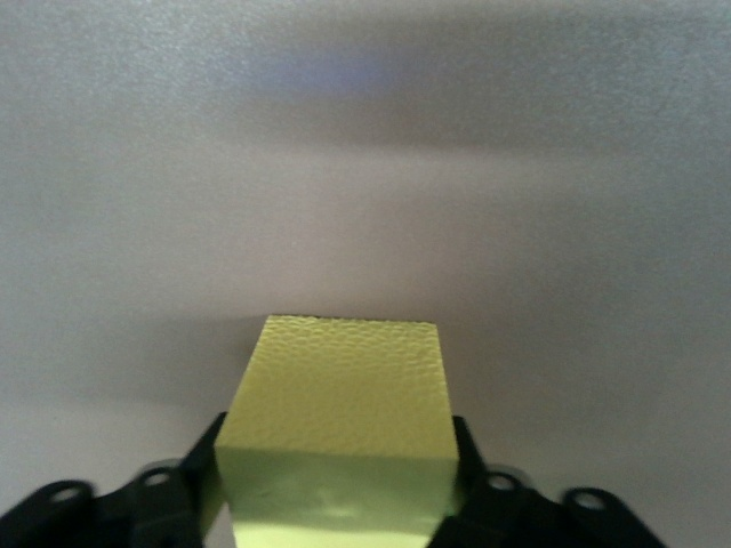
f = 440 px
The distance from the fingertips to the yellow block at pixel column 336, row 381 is 5 cm.
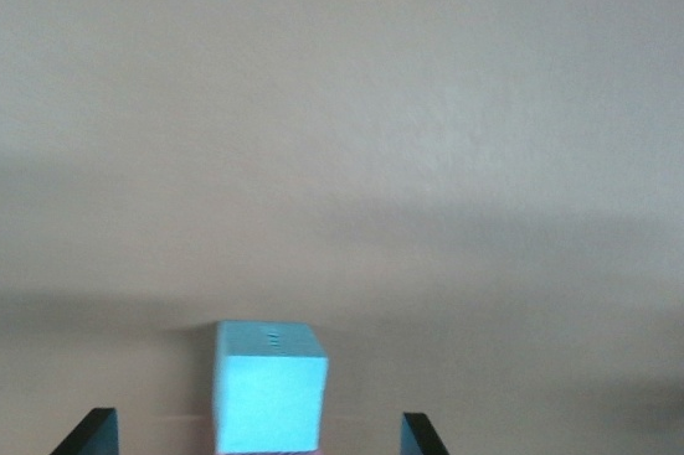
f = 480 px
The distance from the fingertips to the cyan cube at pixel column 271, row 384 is 10 cm.
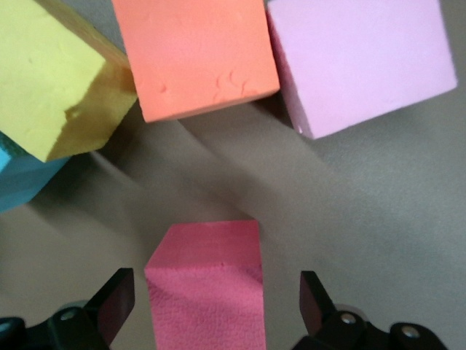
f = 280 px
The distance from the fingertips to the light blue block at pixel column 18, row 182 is 13 cm.
